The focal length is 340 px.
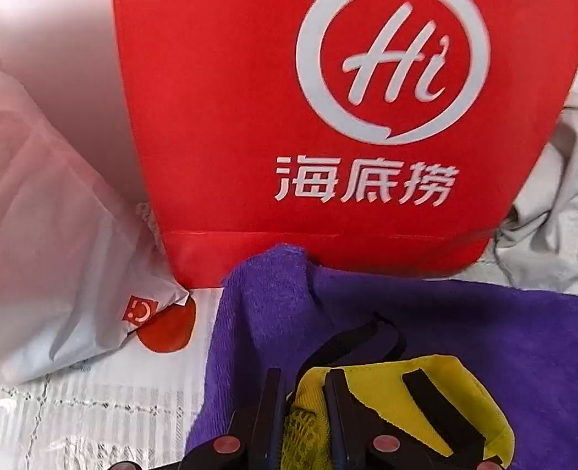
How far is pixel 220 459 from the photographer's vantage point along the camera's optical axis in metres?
0.06

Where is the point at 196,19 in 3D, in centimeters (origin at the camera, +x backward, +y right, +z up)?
(-10.5, -3.4, 8.2)

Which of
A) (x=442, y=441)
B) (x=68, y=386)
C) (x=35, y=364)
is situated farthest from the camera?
(x=68, y=386)

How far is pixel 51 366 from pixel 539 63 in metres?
0.30

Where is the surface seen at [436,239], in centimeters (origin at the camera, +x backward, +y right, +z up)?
(-20.1, 9.3, -0.1)

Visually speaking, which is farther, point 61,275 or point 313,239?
point 313,239

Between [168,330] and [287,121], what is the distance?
0.463 ft

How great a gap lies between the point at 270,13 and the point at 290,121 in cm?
4.9

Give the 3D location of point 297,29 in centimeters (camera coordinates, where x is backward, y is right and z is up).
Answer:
(-11.1, 0.2, 7.9)

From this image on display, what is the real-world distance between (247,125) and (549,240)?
9.16 inches

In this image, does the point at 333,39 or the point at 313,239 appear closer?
the point at 333,39

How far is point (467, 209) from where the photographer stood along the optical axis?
0.18m

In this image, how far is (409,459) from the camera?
60mm

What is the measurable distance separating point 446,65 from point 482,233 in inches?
5.02

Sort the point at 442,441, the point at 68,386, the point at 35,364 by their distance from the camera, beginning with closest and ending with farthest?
the point at 442,441 < the point at 35,364 < the point at 68,386

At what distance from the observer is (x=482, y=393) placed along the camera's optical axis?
0.12 metres

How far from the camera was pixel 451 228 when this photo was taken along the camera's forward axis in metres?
0.20

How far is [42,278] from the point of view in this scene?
0.13 metres

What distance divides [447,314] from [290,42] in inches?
7.09

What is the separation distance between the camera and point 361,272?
21.3 cm

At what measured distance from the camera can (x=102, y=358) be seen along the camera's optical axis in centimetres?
17.6

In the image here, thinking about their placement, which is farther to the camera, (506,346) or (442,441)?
(506,346)

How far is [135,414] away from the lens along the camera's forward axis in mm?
155
